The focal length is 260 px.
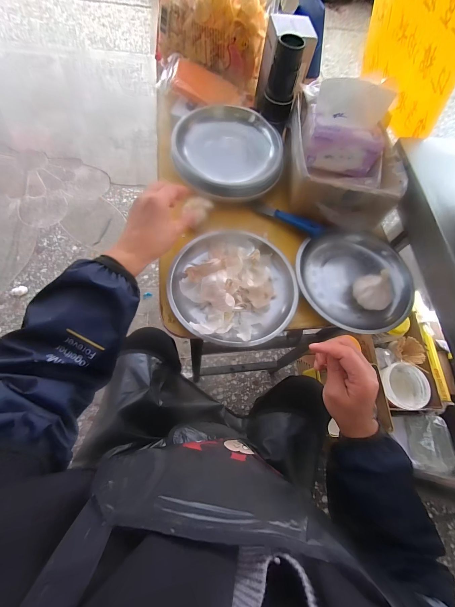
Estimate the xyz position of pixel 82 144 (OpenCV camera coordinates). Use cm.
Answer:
(-76.4, -84.2, 138.5)

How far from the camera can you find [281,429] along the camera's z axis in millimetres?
528

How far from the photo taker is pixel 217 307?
37.1cm

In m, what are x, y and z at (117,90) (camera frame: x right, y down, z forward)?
(-0.649, -1.262, 1.552)

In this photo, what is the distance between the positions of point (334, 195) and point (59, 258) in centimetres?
114.7

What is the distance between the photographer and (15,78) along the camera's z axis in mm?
1507

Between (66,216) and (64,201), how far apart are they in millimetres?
87

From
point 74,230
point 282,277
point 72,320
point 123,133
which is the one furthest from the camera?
point 123,133

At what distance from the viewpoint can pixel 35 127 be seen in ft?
4.603

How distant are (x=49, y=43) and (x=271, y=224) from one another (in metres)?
2.286

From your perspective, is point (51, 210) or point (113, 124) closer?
point (51, 210)

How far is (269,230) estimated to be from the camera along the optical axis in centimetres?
44.4

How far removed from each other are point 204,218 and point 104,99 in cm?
165.8

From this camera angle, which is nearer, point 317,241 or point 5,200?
point 317,241

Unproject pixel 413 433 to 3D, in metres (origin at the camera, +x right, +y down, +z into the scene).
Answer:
(0.510, 0.357, 0.720)

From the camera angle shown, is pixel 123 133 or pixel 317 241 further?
pixel 123 133

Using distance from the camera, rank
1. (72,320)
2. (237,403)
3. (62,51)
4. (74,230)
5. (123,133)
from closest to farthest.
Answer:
(72,320) < (237,403) < (74,230) < (123,133) < (62,51)

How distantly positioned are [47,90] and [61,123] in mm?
290

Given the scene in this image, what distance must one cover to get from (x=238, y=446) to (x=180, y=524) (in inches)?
6.89

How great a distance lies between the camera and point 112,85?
5.161 ft

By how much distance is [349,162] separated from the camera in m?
0.438

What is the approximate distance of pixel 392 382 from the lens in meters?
0.834

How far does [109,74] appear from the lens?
1613 mm
